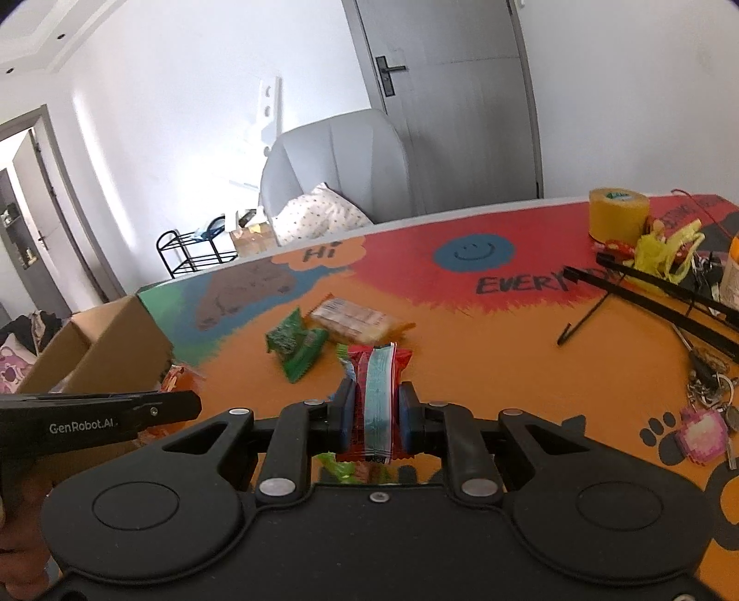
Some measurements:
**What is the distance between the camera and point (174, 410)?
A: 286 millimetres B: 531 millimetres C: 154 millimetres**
C

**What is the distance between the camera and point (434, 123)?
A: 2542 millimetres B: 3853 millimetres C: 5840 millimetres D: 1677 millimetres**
D

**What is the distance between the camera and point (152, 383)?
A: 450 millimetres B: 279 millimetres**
B

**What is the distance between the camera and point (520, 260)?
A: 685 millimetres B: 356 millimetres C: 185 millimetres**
B

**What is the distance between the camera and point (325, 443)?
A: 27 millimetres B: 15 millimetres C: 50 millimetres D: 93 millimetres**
D

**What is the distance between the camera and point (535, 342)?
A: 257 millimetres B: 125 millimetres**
A

